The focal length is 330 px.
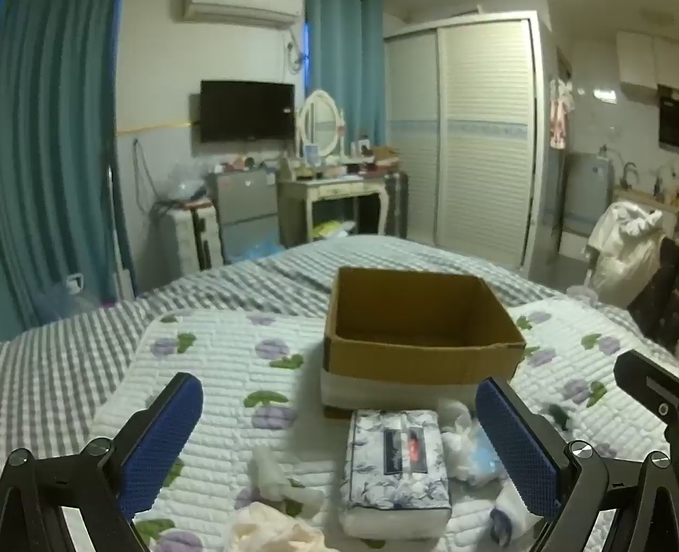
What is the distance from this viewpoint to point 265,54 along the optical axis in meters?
2.022

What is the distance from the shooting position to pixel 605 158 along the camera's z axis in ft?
7.621

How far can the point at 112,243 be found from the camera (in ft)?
5.669

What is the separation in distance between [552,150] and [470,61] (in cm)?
93.5

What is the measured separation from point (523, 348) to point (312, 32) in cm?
277.8

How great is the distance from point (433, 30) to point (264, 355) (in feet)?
9.590

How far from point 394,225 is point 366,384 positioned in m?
2.527

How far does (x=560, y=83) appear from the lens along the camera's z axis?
1877 millimetres

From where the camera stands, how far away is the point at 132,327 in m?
0.460

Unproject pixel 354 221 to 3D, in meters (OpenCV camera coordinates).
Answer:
(0.127, -0.454, 2.766)

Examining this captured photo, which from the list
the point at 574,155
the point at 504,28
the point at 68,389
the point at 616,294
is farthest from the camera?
the point at 574,155

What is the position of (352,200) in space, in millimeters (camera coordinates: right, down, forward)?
(114, -637, 2752)

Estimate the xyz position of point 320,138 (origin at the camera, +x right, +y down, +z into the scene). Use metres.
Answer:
(-0.151, -1.093, 2.471)

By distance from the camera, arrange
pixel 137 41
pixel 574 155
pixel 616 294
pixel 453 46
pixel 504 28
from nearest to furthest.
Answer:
pixel 616 294 < pixel 137 41 < pixel 504 28 < pixel 453 46 < pixel 574 155

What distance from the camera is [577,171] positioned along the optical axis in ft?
8.401

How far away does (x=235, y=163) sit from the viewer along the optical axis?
2.010 meters

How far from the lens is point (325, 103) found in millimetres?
2399

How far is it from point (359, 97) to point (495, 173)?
4.325ft

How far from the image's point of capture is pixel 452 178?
2.509m

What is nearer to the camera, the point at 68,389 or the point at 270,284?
the point at 68,389

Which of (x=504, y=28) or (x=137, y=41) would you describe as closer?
(x=137, y=41)

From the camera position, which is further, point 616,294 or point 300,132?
point 300,132

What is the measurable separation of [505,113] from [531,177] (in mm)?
506
